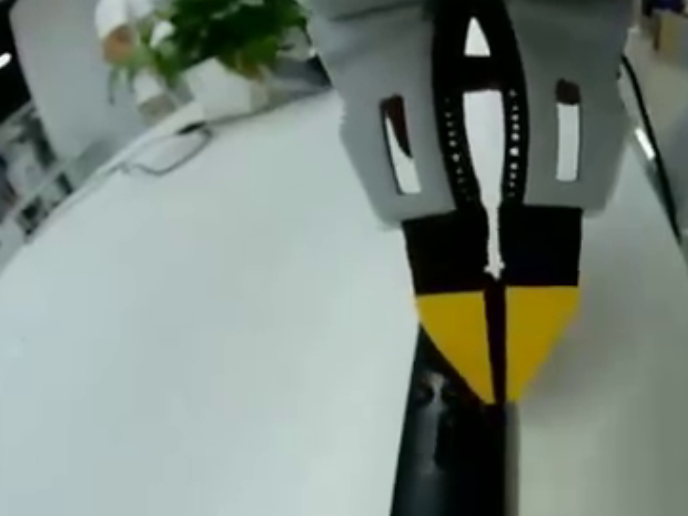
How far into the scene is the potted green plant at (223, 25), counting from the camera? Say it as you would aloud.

Fifty-four centimetres

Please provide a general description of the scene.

A gripper extends from the top of the view over a broad, pale surface, with a dark, elongated object beneath its tips. Leafy foliage stands near the far edge of the surface. The background is blurred and appears to be an indoor space.

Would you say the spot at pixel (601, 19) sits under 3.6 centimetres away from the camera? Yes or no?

No

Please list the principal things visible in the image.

Gripper, white surface, dark elongated object, potted plant

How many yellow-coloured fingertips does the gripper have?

The gripper has two yellow-coloured fingertips.

